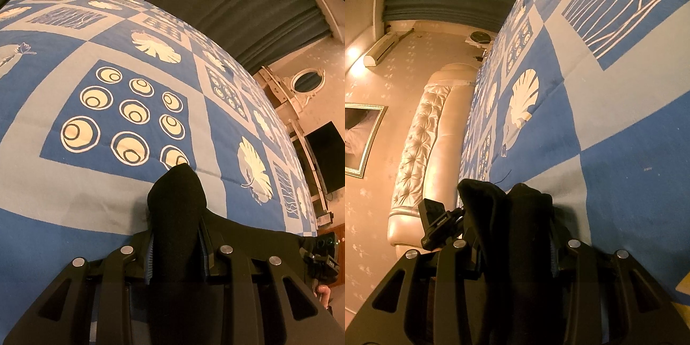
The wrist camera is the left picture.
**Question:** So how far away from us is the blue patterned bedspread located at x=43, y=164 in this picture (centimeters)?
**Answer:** Looks like 8.8 centimeters.

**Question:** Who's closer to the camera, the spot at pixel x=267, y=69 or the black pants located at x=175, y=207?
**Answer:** That's the black pants located at x=175, y=207.

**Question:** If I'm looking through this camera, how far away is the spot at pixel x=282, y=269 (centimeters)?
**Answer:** Roughly 5.1 centimeters from the viewpoint.

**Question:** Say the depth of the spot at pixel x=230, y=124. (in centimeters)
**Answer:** Close to 29.3 centimeters.

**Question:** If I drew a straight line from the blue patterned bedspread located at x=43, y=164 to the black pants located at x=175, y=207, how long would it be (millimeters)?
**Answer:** They're about 98 millimeters apart.

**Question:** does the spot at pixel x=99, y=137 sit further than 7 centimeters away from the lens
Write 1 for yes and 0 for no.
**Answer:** 1

